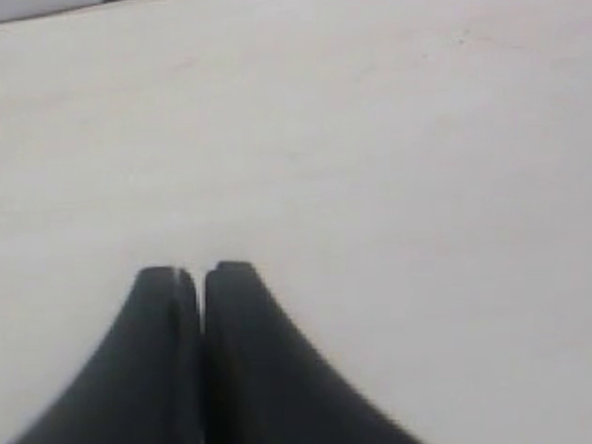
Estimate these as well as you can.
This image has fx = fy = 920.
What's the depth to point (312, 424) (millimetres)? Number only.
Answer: 79
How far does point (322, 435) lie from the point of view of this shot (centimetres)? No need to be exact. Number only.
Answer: 8
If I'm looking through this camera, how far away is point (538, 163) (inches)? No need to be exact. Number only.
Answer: 18
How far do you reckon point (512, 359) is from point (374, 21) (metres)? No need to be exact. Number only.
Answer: 0.30
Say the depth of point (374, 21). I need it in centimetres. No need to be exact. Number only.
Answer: 60
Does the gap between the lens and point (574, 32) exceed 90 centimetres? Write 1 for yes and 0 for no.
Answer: 0
